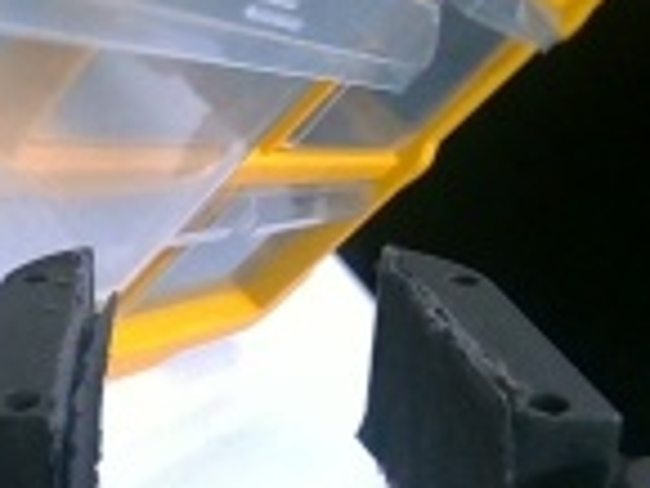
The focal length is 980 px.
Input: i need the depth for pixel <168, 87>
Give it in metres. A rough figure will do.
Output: 0.25 m.
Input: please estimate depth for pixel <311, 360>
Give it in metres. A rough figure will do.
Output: 0.50 m.
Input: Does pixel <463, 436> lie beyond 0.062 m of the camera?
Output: Yes.
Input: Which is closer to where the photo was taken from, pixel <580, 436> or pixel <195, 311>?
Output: Pixel <580, 436>.
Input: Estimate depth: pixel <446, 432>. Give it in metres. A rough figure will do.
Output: 0.09 m.
